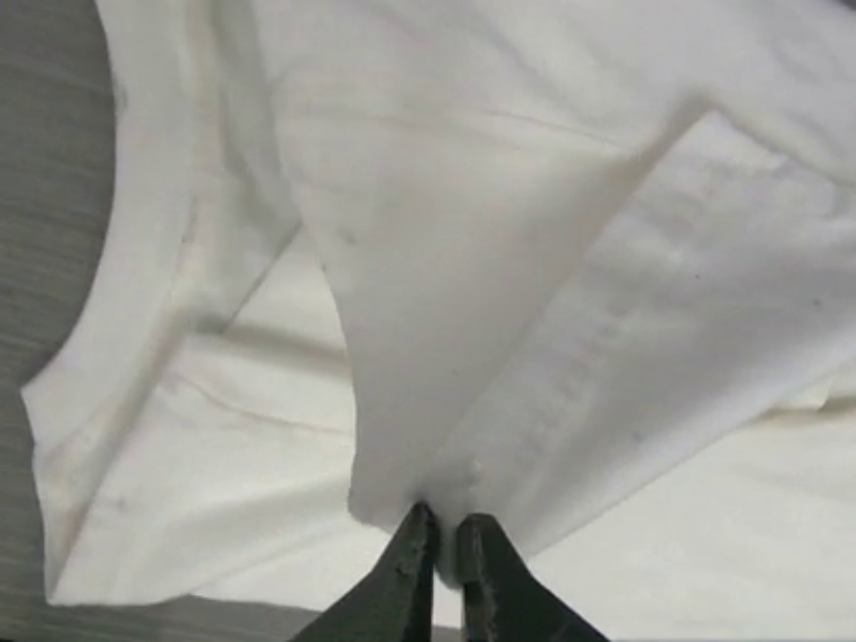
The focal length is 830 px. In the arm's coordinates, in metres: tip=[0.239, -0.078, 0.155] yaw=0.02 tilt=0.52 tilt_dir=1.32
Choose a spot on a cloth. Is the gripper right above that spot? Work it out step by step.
Cloth: at (485, 119)
Going straight down, the gripper lands at: (397, 343)
Error right in the image ≈ 0.030 m
Error up in the image ≈ 0.065 m
Image right, in the arm's axes = (cos(yaw), sin(yaw)) = (cos(0.02), sin(0.02)) = (1.000, 0.020)
Image up, in the arm's axes = (-sin(yaw), cos(yaw)) = (-0.020, 1.000)
Move = error right × image right + error up × image up = 0.030 × (1.000, 0.020) + 0.065 × (-0.020, 1.000) = (0.029, 0.066) m
Target = tip + move = (0.239, -0.078) + (0.029, 0.066) = (0.268, -0.012) m
Distance to move = √(0.029² + 0.066²) = 0.072 m
Lined up (within 0.02 m)? 0.072 ≥ 0.02, so no
